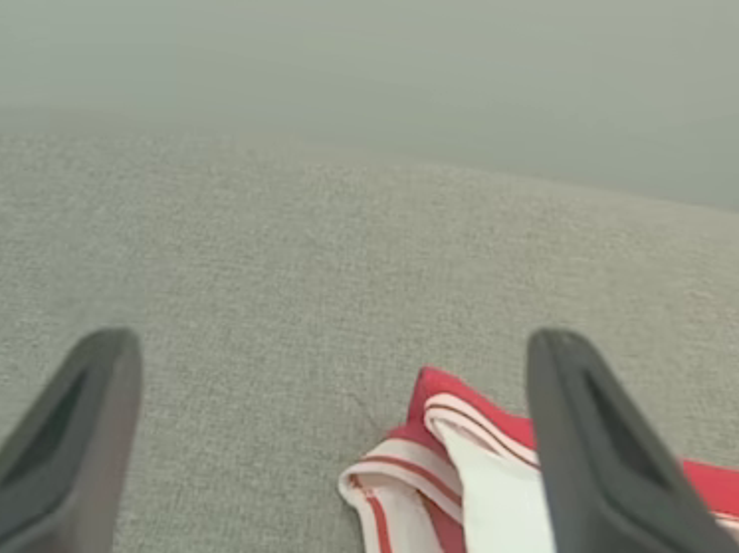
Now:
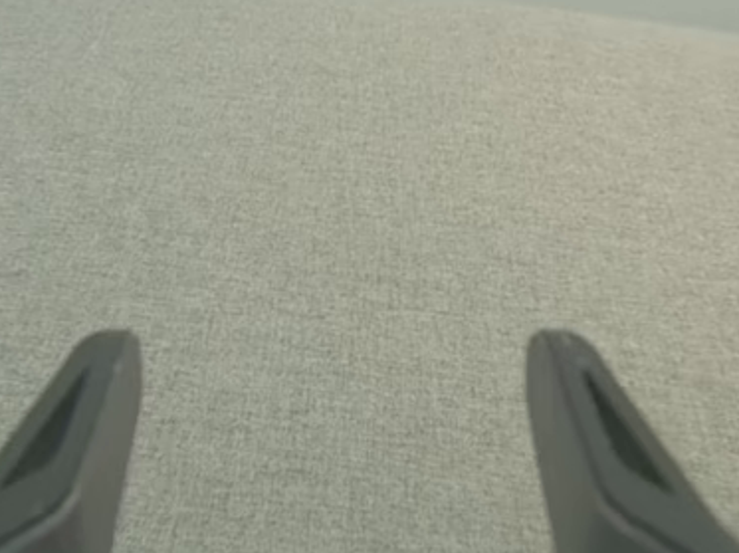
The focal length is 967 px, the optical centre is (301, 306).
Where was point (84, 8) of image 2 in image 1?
[96, 172]
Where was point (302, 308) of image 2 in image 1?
[265, 484]
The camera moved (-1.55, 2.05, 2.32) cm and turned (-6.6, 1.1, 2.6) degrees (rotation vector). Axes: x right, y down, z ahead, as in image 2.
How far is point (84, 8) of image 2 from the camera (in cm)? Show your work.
Same point in image 1: (96, 172)
Lens distortion: small
With the camera's turn undone = (96, 172) rotated by (6.6, -1.1, -2.6) degrees = (63, 66)
Parallax in y = 66 - 8 = 58 px
Pixels from centre = 66 - 306 = -240 px
Depth = (focal length × move down - pixels from centre × move ahead) / parallax = (967 × 2.05 - (-240) × 2.32) / 58 = (1982.35 - (-556.8)) / 58 = 2539.15 / 58 = 43.8 cm
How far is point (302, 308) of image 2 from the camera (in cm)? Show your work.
Same point in image 1: (265, 484)
Lens distortion: small
With the camera's turn undone = (265, 484) rotated by (6.6, -1.1, -2.6) degrees = (253, 373)
Parallax in y = 373 - 308 = 65 px
Pixels from centre = 373 - 306 = 67 px
Depth = (focal length × move down - pixels from centre × move ahead) / parallax = (967 × 2.05 - 67 × 2.32) / 65 = (1982.35 - 155.44) / 65 = 1826.91 / 65 = 28.1 cm
